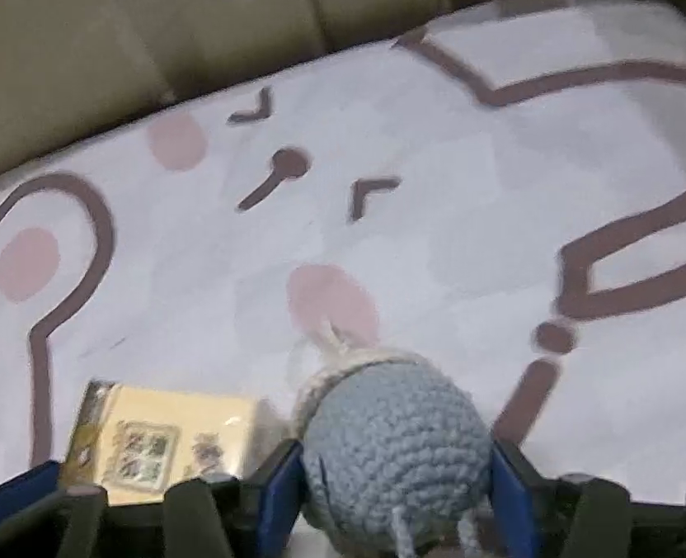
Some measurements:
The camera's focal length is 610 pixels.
| depth of the toy @ <395, 457> (meters) | 0.116 |
| closer one (the surface at <364, 511>, the surface at <588, 215>) | surface at <364, 511> |
| proximity winner the surface at <324, 242> vs the surface at <42, 221> | surface at <324, 242> |
| distance from camera to the surface at <408, 12> (meters) | 0.291 |
| the surface at <364, 511>–the surface at <191, 220> distance (meters) | 0.179 |
| the surface at <340, 16> distance from lens (meters) | 0.289 |
